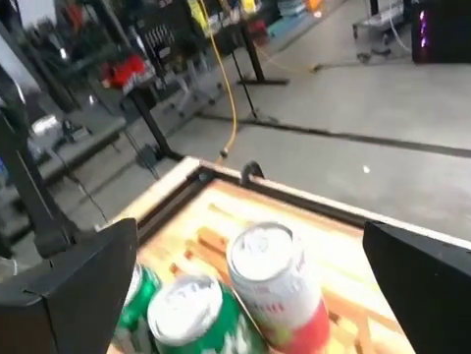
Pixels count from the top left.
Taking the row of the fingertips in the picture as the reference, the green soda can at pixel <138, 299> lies below it.
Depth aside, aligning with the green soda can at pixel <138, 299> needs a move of 8.2 centimetres to the left and 12.2 centimetres down.
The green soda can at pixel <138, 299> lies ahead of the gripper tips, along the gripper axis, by 10.4 centimetres.
